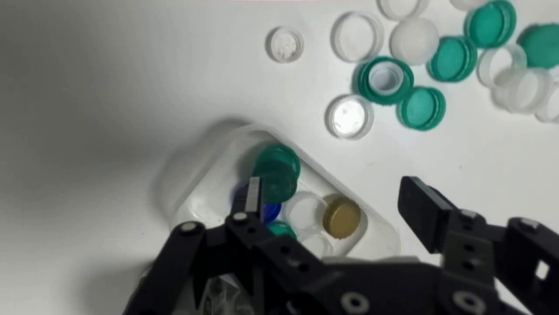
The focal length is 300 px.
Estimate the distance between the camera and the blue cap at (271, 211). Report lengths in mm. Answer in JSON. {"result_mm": 271}
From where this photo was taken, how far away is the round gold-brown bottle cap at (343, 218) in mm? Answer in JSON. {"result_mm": 284}
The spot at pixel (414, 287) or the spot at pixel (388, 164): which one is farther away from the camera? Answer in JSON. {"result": "spot at pixel (388, 164)"}
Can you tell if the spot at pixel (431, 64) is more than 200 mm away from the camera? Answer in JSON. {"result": true}
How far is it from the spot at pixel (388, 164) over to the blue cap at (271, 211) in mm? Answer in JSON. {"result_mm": 123}
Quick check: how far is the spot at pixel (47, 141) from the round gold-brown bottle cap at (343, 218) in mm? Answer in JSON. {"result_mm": 260}
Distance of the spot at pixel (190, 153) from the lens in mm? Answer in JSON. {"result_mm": 259}
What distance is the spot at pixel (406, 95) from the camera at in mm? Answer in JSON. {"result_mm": 252}
